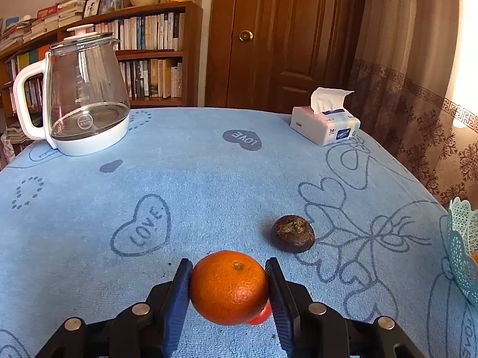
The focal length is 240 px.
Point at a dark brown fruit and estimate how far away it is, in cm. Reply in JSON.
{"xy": [293, 233], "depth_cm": 20.8}
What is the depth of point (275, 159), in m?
0.342
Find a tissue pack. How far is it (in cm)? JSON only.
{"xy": [325, 125], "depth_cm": 37.9}
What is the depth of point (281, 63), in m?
1.120
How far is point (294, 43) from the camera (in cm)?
103.3
